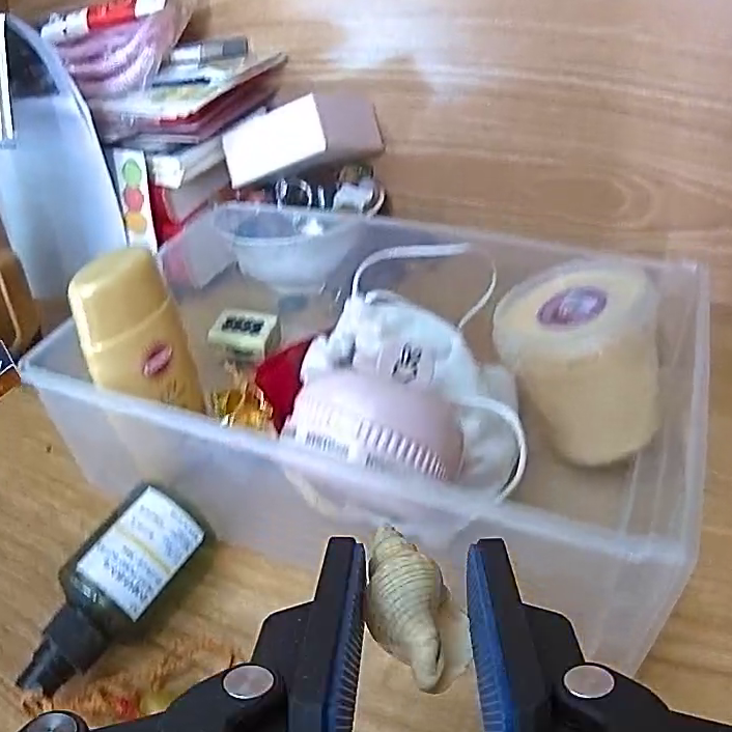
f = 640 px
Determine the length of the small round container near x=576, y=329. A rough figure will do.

86 millimeters.

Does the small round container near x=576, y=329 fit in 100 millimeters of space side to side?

Yes.

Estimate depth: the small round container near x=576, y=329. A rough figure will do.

232 millimeters.

